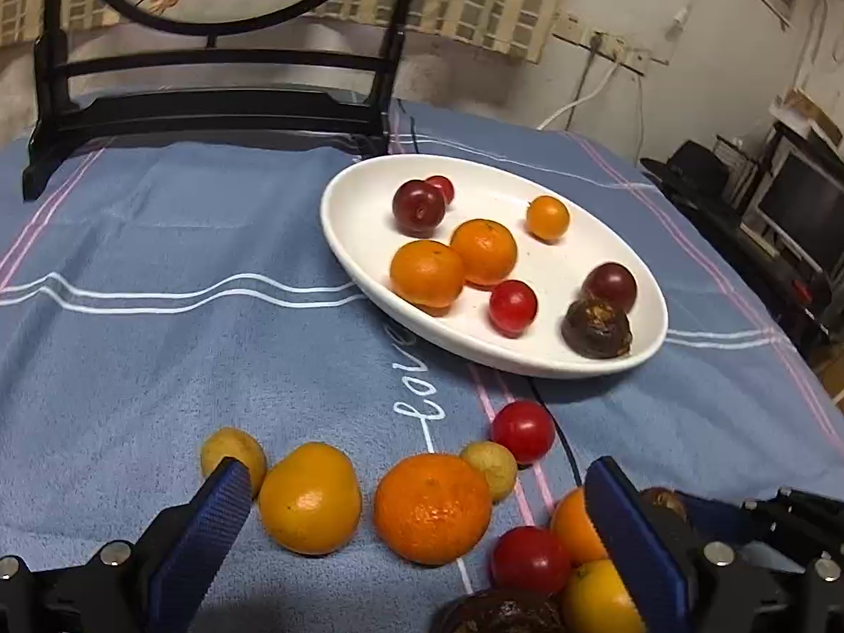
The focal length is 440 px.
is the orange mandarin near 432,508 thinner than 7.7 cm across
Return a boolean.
True
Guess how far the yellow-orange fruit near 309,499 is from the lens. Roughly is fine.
It's about 14 cm away.
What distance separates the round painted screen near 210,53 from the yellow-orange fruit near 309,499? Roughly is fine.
They're about 38 cm apart.
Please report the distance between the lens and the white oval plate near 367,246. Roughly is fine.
It's 29 cm away.
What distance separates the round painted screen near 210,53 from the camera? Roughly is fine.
The depth is 30 cm.
